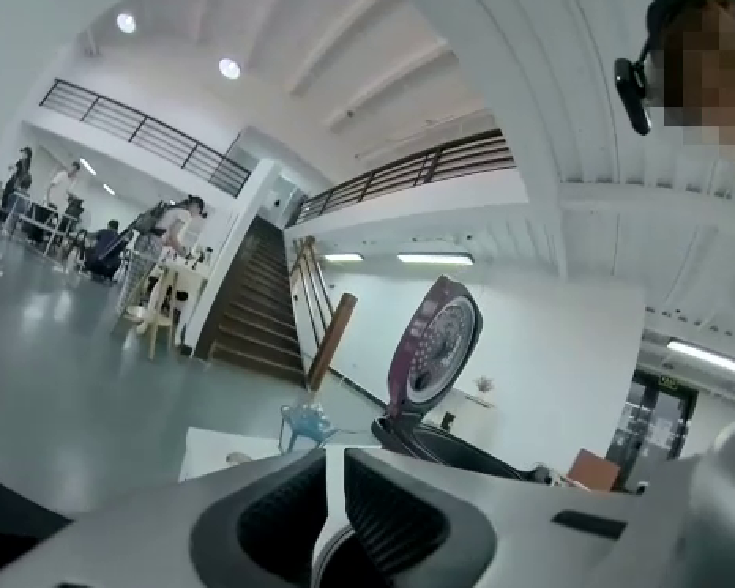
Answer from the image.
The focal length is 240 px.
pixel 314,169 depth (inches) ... 227.6
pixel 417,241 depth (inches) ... 147.4
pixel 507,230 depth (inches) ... 102.6
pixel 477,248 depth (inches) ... 125.7
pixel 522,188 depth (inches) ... 74.1
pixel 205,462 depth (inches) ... 11.0
